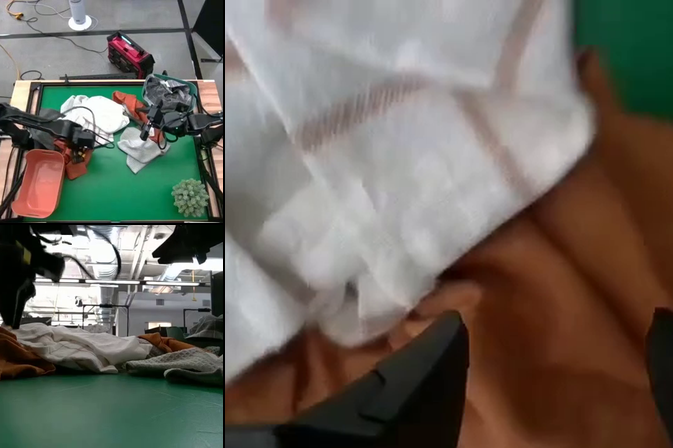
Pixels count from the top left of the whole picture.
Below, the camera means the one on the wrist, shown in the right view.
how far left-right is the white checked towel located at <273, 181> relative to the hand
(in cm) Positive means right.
-7

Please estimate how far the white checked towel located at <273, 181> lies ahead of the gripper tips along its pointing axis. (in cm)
2

